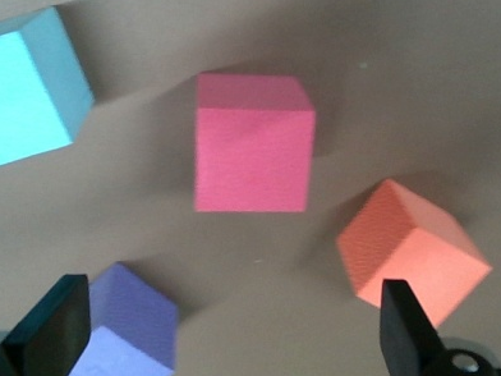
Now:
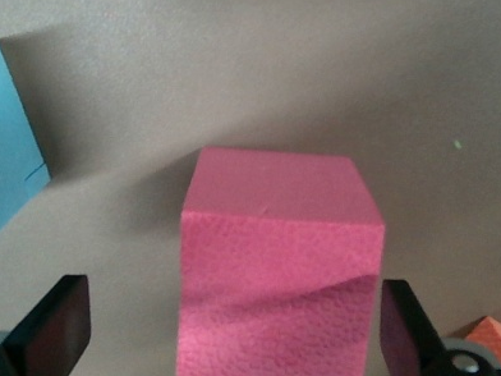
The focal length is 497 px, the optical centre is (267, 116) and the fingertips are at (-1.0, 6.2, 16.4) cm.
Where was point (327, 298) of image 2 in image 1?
[283, 155]
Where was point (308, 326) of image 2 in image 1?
[272, 172]
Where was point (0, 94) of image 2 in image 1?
[62, 43]
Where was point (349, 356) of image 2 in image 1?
[297, 189]
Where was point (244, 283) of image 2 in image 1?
[234, 148]
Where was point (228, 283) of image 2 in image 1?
[224, 148]
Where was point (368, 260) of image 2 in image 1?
[307, 131]
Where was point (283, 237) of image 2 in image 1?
[256, 120]
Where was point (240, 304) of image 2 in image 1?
[231, 160]
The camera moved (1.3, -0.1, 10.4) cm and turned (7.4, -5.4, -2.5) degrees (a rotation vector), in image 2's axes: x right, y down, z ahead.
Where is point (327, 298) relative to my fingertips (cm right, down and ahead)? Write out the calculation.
In image 1: (283, 155)
Lens distortion: small
Corrected for the turn = (283, 155) rotated by (-7.4, 5.4, 2.5) degrees = (328, 223)
Disparity in y = 223 - 298 = -75 px
Pixels from centre = 223 - 116 = 107 px
Depth = (focal length * move down - pixels from centre * move ahead) / disparity = (497 * (-0.1) - 107 * 10.4) / (-75) = (-49.7 - 1112.8) / (-75) = -1162.5 / (-75) = 15.5 cm
Right of the camera = (x - centre x) * depth / focal length = (327 - 267) * 15.5 / 497 = 1.9 cm
Down from the camera = (y - centre y) * depth / focal length = (298 - 116) * 15.5 / 497 = 5.7 cm
From the fingertips = (right, down, depth) - fingertips = (1.9, 5.7, 15.5) - (-1.0, 6.2, 16.4) = (2.9, -0.5, -0.9) cm
Between the fingers? maybe
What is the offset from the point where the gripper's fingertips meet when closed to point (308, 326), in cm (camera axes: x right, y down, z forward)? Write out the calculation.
In image 1: (272, 172)
Lens distortion: small
Corrected for the turn = (272, 172) rotated by (-7.4, 5.4, 2.5) degrees = (316, 240)
Disparity in y = 240 - 326 = -86 px
Pixels from centre = 240 - 116 = 124 px
Depth = (focal length * move down - pixels from centre * move ahead) / disparity = (497 * (-0.1) - 124 * 10.4) / (-86) = (-49.7 - 1289.6) / (-86) = -1339.3 / (-86) = 15.6 cm
Right of the camera = (x - centre x) * depth / focal length = (308 - 267) * 15.6 / 497 = 1.3 cm
Down from the camera = (y - centre y) * depth / focal length = (326 - 116) * 15.6 / 497 = 6.6 cm
From the fingertips = (right, down, depth) - fingertips = (1.3, 6.6, 15.6) - (-1.0, 6.2, 16.4) = (2.3, 0.4, -0.8) cm
Between the fingers? maybe
